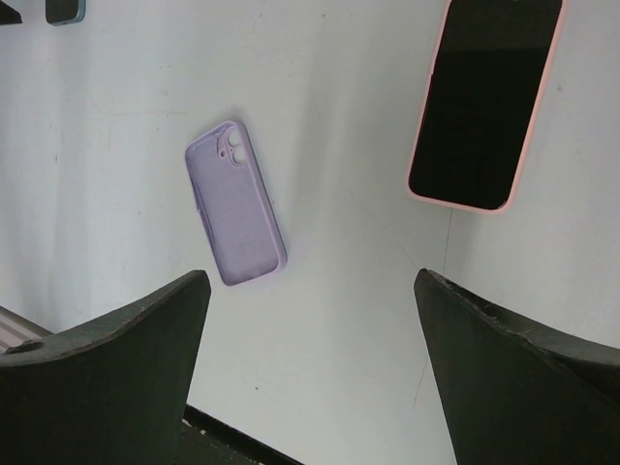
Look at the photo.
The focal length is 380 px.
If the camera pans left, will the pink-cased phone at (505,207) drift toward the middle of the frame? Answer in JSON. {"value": "no"}
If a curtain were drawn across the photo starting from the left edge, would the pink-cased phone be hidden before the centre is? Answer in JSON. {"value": "no"}
